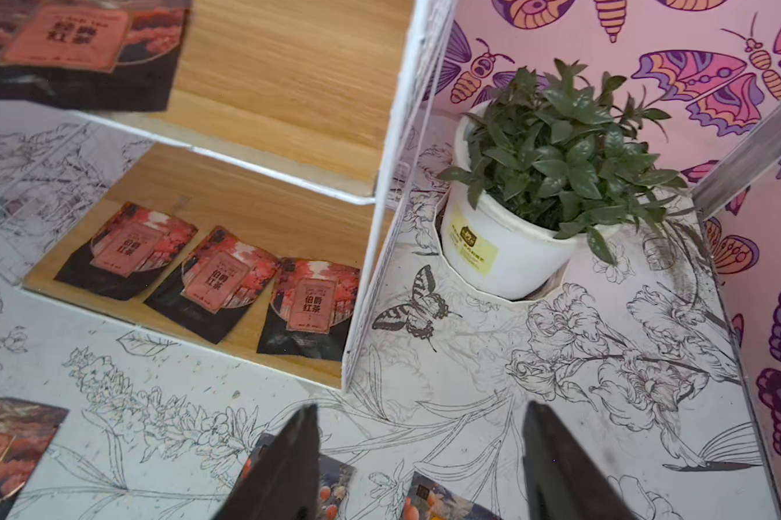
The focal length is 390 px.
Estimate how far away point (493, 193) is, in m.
0.324
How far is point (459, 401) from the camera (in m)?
0.361
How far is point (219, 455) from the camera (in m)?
0.304
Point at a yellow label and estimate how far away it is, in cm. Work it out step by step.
Pixel: (476, 249)
Endpoints: (450, 222), (492, 265)
Span in pixels = sqrt((492 - 450)^2 + (265 - 222)^2) = 60 px
True span ≈ 5.7 cm
Depth = focal length * true span / span in pixels = 390 * 5.7 / 60 = 37.0 cm
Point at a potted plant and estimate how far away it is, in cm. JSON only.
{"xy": [553, 176], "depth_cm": 27.2}
